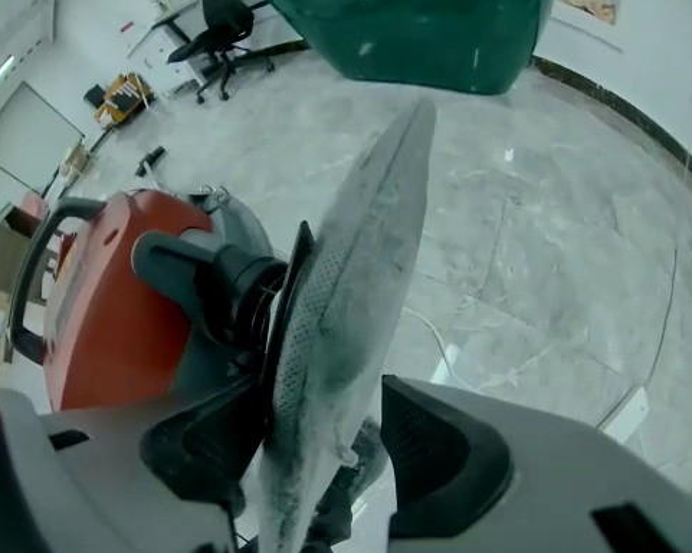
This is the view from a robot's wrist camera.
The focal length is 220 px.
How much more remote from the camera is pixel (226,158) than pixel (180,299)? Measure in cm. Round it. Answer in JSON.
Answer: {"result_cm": 70}
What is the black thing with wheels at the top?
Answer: An office chair.
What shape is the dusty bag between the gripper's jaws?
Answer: It is long and flat, narrowing to a rounded tip at the top.
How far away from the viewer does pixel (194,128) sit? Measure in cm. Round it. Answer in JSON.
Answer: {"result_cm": 104}
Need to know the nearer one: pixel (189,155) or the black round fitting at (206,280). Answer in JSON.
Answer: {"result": "black round fitting at (206,280)"}
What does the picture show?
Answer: A gripper's two jaws are on either side of a dusty grey bag with a black fitting, next to an orange-red machine with a dark handle, in a room with a grey marbled floor.
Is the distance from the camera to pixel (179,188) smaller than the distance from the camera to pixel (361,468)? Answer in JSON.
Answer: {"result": false}
